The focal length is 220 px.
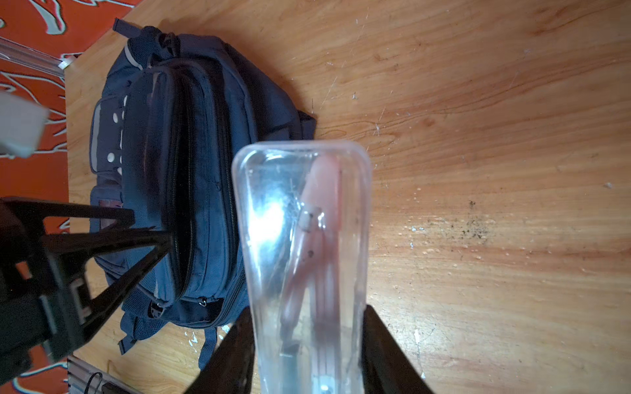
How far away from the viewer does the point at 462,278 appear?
0.194m

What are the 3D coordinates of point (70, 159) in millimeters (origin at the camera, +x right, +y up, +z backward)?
(-634, 77, -587)

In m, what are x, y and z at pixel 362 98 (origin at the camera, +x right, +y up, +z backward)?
(0.058, 0.092, -0.237)

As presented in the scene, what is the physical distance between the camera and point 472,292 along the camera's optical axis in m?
0.191

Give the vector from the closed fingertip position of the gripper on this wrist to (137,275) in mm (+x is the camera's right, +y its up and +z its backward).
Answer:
(-131, -12, -77)

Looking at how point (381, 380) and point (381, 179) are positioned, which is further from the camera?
point (381, 179)

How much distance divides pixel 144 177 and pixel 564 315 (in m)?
0.376

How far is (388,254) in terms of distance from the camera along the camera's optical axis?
223 mm

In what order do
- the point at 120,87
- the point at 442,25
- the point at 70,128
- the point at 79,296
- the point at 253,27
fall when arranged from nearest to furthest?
the point at 79,296
the point at 442,25
the point at 253,27
the point at 120,87
the point at 70,128

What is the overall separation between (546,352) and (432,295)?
8.1cm

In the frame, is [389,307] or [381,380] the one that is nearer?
[381,380]

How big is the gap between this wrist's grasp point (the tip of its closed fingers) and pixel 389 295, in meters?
0.160

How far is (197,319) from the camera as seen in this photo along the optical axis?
265 mm

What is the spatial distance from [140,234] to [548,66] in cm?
34.1

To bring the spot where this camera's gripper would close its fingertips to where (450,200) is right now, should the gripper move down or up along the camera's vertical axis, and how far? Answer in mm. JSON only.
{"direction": "up", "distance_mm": 42}

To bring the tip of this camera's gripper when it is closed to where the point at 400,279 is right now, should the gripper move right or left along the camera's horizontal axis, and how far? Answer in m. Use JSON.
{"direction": "right", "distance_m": 0.092}

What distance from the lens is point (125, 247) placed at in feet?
0.527

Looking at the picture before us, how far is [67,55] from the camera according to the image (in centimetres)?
58.8

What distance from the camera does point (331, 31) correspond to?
25.3cm

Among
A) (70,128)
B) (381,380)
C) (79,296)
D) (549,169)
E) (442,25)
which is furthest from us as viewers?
(70,128)

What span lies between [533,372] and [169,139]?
1.170 feet

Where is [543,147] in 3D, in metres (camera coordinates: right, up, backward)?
(0.184, 0.031, -0.173)

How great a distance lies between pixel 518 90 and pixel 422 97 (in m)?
0.070

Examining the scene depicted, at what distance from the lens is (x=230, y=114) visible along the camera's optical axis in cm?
21.7

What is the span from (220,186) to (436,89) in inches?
8.63

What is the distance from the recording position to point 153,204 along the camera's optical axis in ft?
0.707
